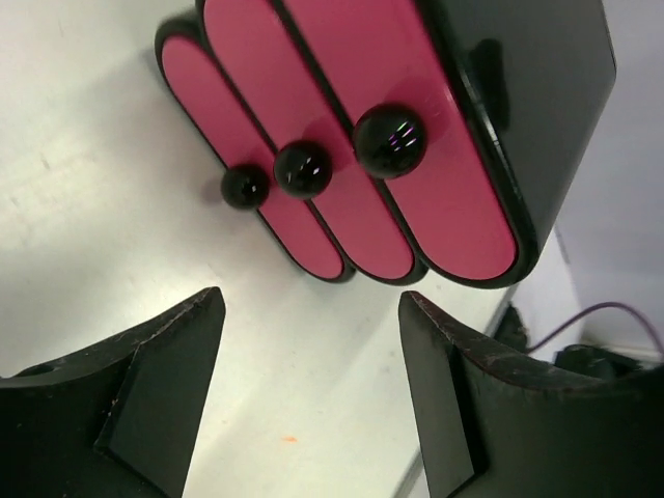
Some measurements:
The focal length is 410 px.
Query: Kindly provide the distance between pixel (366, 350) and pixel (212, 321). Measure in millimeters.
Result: 252 mm
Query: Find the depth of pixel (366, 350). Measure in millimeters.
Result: 369 mm
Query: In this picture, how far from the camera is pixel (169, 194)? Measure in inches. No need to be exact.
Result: 10 in
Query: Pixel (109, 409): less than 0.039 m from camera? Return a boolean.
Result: false
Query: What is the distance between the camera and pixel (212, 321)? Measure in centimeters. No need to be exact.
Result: 14 cm
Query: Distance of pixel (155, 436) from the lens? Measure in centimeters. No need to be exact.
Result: 9 cm
